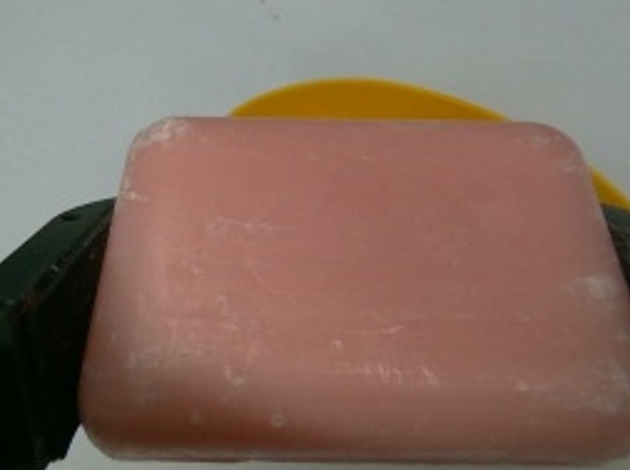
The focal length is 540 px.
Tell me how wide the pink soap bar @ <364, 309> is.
4.9 centimetres.
